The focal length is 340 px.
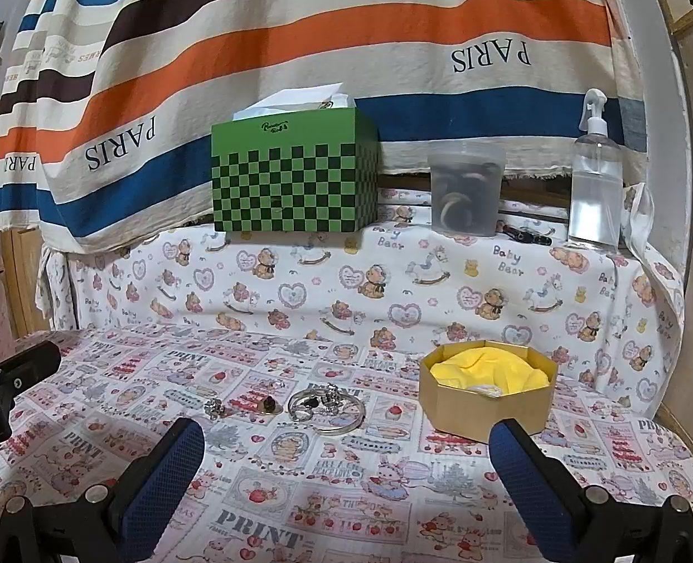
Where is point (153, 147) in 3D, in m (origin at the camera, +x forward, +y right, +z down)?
(0.395, -0.265, -0.193)

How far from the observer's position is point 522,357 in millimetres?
306

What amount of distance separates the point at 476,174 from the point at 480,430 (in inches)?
10.23

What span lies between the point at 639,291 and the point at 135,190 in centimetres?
66.5

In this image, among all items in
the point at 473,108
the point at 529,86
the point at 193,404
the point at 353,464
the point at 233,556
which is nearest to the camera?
the point at 233,556

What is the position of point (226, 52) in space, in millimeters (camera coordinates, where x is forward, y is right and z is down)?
(372, -161, -319)

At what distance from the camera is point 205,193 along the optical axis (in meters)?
0.45

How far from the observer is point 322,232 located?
383 mm

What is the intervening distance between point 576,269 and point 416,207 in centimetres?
22.6

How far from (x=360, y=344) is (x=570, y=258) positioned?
26.4 cm

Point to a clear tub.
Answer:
(466,192)

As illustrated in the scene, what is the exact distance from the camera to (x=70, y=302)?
537mm

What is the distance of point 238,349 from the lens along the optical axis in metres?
0.38

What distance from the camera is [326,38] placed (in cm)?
38.9

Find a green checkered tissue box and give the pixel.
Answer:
[295,172]

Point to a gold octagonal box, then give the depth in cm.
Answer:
[487,401], 21.8 cm

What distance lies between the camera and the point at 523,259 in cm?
32.7

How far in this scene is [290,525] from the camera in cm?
15.9

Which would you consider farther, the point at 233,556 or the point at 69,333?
the point at 69,333

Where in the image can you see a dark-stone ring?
(270, 404)

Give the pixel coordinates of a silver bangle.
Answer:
[334,413]

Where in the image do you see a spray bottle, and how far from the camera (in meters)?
[596, 180], 0.324 meters

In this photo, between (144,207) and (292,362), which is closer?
(292,362)
